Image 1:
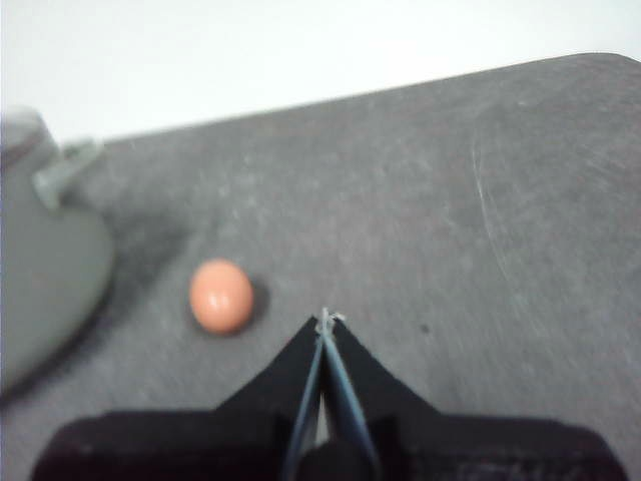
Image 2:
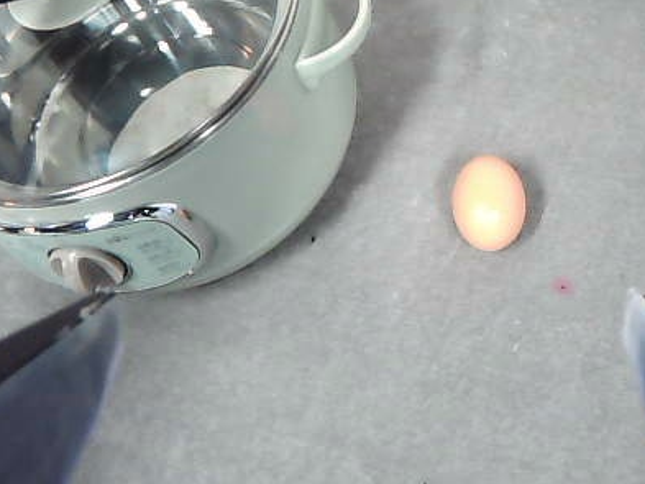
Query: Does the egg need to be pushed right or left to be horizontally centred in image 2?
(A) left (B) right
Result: (A) left
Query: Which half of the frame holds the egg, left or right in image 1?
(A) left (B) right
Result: (A) left
